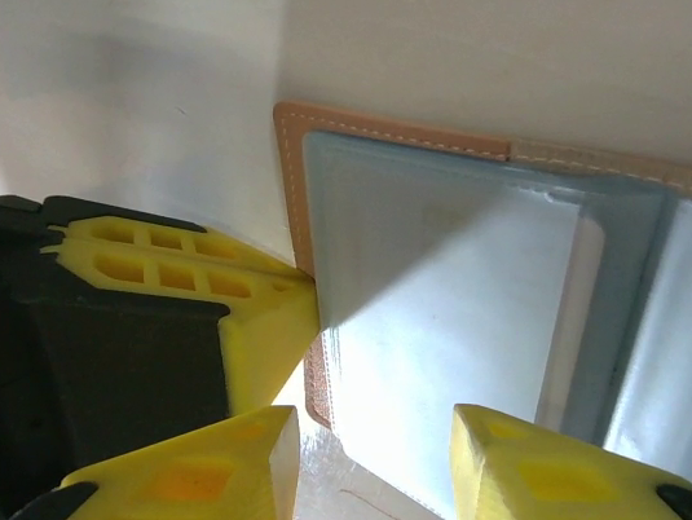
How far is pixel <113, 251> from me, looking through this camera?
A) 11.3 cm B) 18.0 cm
A)
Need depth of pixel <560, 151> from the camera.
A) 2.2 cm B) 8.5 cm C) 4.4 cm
B)
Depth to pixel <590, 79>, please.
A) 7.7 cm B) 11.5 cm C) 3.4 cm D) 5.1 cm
A)
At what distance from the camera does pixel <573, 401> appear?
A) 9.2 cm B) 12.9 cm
A)
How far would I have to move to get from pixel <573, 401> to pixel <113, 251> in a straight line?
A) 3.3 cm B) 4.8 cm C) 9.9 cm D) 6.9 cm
C)
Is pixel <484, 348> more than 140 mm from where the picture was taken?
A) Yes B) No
B)
